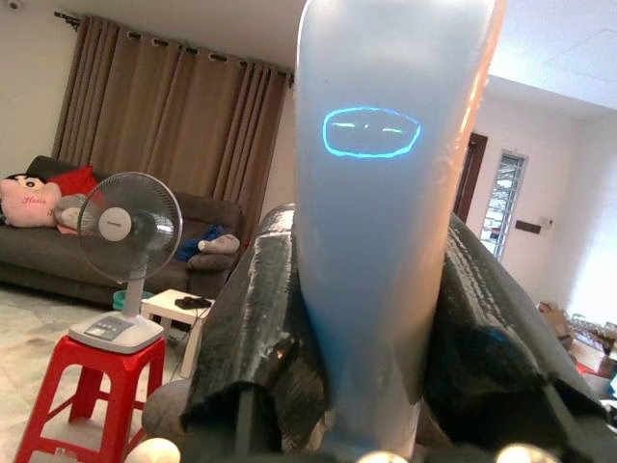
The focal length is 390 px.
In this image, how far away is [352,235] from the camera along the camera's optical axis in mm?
55

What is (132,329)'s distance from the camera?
1.14 metres

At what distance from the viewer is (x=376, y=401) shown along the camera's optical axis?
63 millimetres

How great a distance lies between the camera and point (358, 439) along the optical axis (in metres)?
0.07

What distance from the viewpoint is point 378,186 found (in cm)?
5.5

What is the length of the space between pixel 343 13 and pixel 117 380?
1155 millimetres

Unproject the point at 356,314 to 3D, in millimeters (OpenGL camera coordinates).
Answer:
(7, -13, -57)

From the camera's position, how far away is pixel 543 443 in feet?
0.20

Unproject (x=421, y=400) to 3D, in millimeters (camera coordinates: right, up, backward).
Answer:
(21, -32, -71)

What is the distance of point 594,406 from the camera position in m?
0.06

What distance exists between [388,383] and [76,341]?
1.21 meters

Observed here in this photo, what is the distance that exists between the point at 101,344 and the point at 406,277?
3.846 ft

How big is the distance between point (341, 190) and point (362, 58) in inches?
0.79

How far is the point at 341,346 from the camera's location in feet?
0.19

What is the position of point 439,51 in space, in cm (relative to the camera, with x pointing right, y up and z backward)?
(1.9, 2.5, -5.7)

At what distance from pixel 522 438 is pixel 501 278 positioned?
0.03 meters

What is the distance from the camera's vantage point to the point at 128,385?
1.01 m
